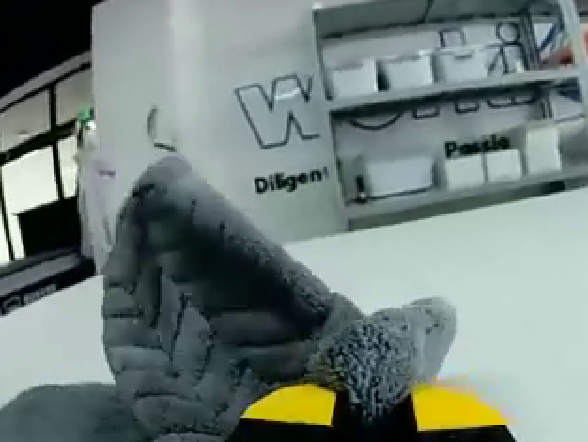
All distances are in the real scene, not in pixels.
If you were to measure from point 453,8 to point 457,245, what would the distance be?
2.165 m

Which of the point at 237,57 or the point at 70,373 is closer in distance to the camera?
the point at 70,373

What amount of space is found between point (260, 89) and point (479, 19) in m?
1.630

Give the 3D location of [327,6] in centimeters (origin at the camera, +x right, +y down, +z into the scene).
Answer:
(14.4, -114.2, 190.4)

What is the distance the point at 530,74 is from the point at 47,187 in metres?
4.197

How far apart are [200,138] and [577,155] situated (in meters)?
2.571

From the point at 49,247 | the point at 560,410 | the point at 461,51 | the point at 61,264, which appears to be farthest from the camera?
the point at 49,247

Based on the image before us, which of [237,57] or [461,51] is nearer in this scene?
[461,51]

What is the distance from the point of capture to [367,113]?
250.9cm

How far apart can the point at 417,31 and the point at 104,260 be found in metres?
2.595

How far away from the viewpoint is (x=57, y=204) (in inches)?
131.06

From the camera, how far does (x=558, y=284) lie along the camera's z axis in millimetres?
315

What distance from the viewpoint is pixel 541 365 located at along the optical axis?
0.663 feet

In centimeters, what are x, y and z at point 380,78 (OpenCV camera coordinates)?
(48.4, -82.9, 216.1)

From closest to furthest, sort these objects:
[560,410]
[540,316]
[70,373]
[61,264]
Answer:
[560,410] < [540,316] < [70,373] < [61,264]

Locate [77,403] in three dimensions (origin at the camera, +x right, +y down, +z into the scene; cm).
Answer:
(-15.9, 12.8, 23.1)

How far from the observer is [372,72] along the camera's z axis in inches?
81.22

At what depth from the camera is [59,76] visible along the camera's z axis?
10.832 ft

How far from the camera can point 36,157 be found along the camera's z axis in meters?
3.475

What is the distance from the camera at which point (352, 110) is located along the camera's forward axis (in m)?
2.429

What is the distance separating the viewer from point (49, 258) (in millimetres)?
2280

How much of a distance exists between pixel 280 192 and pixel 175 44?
1.278m

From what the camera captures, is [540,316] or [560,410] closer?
[560,410]
